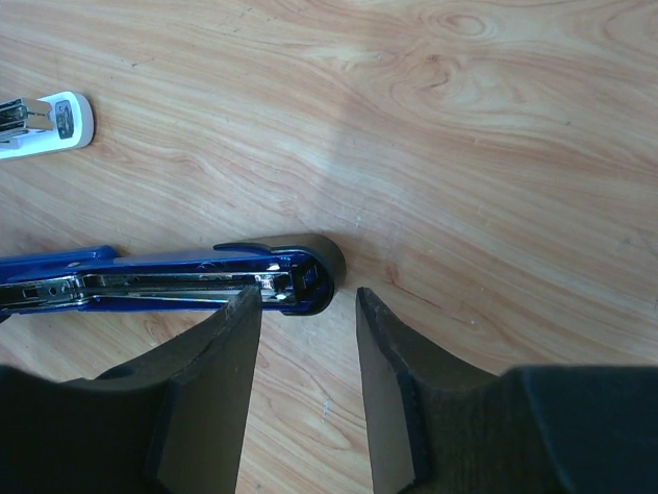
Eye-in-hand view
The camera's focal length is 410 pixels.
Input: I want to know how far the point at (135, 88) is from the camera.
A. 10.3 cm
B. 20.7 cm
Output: B
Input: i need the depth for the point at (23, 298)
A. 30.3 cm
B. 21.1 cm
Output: B
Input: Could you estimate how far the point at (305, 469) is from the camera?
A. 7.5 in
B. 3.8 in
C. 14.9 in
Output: A
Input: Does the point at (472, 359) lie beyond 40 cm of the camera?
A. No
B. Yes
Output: A
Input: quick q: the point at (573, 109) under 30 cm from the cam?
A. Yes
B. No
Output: A
